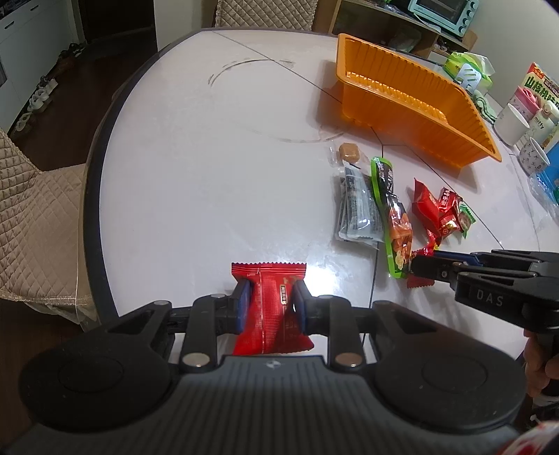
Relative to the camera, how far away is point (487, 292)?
113 mm

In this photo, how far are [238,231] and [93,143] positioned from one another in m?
0.221

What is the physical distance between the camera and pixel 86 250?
194 millimetres

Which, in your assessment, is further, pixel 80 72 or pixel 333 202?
pixel 80 72

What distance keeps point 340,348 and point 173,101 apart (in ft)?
1.122

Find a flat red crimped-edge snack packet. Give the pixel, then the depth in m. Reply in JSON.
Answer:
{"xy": [269, 297], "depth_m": 0.150}

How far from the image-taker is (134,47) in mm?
1698

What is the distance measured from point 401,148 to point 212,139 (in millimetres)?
253

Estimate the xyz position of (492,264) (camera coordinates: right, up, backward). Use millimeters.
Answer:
(188, -37, -162)

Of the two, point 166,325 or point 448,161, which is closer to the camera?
point 166,325

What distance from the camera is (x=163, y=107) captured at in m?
0.295

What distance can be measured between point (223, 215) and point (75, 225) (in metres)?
0.538

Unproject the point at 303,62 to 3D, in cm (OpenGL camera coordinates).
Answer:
(5.4, 28.1, -40.1)

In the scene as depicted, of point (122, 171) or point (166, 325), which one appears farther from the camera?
point (122, 171)

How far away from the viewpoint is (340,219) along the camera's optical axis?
9.49 inches

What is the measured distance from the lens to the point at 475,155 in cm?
28.9

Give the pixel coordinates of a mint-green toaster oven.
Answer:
(442, 13)

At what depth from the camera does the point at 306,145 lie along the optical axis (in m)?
0.292

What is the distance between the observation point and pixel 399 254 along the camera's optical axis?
20.7cm
